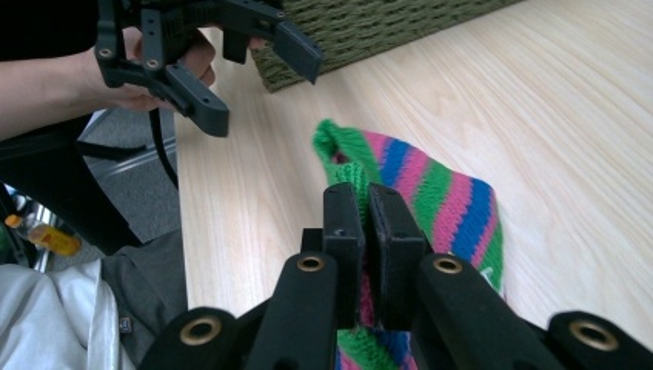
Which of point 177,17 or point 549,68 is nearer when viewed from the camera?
point 177,17

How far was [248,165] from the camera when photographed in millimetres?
302

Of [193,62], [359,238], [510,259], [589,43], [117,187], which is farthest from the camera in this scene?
[117,187]

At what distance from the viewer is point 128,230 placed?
1.750 feet

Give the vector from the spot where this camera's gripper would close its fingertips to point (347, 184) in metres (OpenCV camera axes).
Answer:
(-0.002, -0.007, 0.003)

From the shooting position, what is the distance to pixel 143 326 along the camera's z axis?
32.7 cm

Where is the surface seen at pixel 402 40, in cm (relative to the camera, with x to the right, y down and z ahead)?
(7.9, -14.9, 34.5)

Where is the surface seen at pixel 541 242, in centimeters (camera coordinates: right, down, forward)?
(13.8, 3.7, 21.3)

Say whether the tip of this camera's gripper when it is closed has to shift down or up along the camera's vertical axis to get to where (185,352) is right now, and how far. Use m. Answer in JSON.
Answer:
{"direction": "down", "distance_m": 0.019}

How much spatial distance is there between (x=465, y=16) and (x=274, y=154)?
24.5cm

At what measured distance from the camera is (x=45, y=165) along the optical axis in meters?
0.378

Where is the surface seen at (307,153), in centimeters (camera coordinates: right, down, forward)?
(-1.6, -2.8, 29.5)

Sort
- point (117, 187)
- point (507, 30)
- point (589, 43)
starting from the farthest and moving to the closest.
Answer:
point (117, 187), point (507, 30), point (589, 43)

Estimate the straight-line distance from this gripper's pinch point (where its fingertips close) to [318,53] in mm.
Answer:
139

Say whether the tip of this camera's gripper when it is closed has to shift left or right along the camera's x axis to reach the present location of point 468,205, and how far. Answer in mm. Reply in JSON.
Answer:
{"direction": "right", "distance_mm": 80}

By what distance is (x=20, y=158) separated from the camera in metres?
0.355

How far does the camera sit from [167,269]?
1.176 ft

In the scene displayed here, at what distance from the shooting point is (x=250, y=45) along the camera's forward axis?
239 millimetres

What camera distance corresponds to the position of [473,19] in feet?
1.148

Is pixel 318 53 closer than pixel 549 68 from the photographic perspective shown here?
Yes

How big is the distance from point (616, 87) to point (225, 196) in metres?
0.331

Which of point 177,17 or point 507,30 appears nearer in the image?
point 177,17

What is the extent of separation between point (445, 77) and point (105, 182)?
54.12 inches

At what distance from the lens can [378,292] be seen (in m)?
0.080

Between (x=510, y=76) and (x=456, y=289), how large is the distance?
0.297m

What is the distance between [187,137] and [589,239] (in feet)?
1.126

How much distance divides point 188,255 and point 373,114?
19.6 cm
